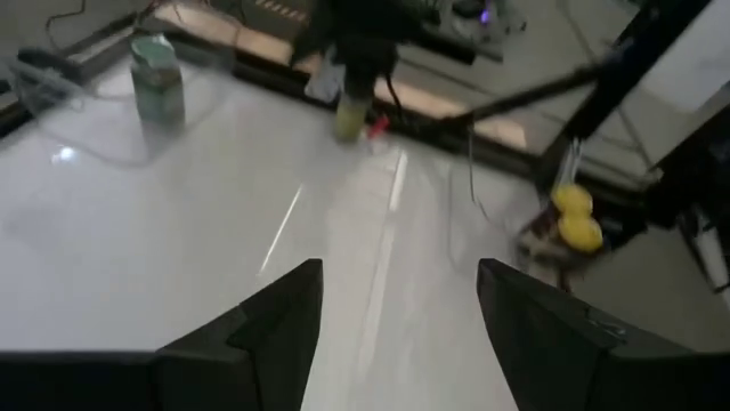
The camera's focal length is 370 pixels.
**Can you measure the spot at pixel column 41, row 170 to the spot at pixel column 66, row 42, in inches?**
Straight line: 86.7 in.

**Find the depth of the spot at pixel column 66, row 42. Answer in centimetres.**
199.0 cm, roughly.

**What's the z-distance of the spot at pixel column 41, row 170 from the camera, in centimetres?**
I'd say 41.3 cm.

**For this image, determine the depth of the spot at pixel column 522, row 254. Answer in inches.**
The depth is 20.4 in.

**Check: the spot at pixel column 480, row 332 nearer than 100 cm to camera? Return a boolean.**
true

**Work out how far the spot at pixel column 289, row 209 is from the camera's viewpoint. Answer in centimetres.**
It's 47.7 cm away.

